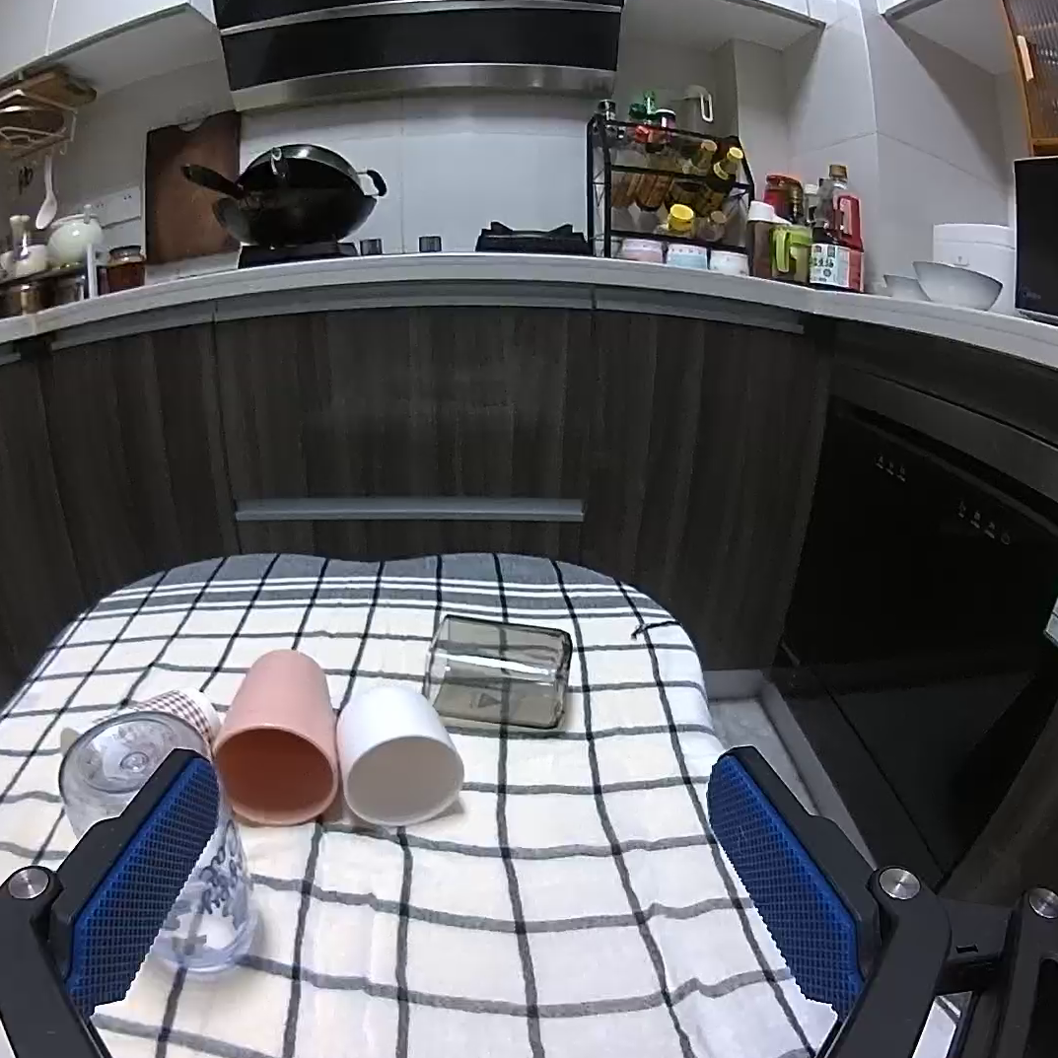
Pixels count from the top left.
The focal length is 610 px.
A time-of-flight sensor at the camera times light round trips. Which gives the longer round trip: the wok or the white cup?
The wok.

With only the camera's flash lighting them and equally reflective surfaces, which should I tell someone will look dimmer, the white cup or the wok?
The wok.

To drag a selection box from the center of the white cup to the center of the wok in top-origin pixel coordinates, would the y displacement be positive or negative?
Negative.

